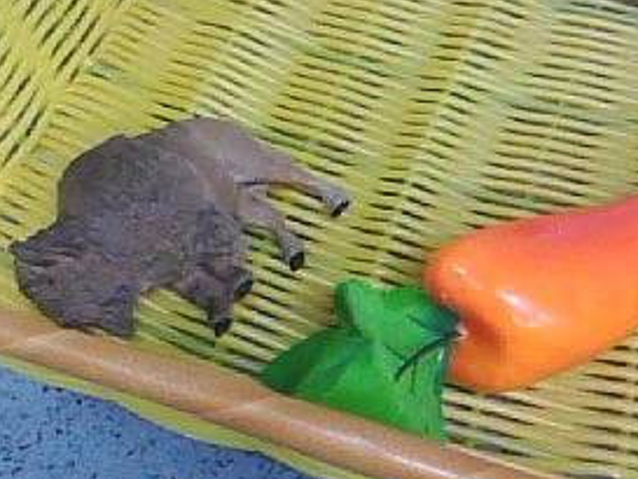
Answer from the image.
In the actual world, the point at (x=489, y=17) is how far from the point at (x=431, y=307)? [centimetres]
I'd say 14.6 cm.
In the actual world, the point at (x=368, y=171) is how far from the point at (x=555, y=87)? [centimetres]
I'd say 7.2 cm.
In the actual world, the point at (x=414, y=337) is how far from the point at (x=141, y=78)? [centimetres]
I'd say 14.1 cm.
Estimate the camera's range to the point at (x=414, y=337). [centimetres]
Approximately 27.6 cm.
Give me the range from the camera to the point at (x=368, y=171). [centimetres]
I'd estimate 35.3 cm.
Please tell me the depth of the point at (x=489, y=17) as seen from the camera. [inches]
Depth: 15.8 in.
